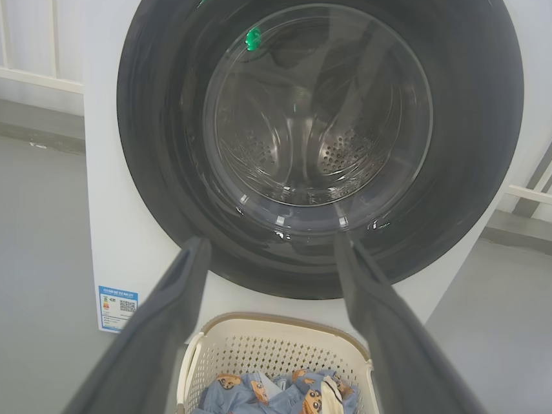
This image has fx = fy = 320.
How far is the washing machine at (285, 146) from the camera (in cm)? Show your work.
True size ≈ 57.7 cm
Edges: (86, 146), (530, 146)
Apparent size = 530 − 86 = 444 px
Distance from the camera = focal length × true size ÷ apparent size = 320 × 57.7 ÷ 444 = 41.6 cm
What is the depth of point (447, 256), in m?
0.49
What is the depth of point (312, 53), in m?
0.39
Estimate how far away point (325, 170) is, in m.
0.47
